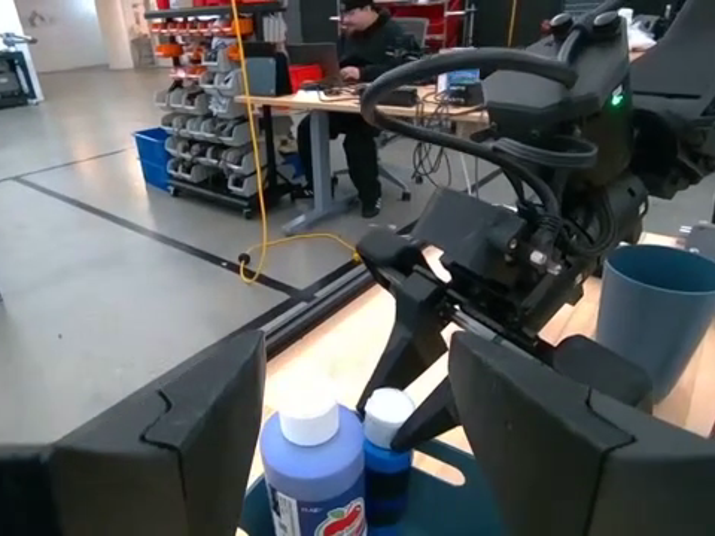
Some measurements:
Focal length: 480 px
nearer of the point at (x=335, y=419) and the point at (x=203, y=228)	point at (x=335, y=419)
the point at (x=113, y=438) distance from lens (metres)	0.06
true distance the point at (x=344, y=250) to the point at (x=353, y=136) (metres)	0.75
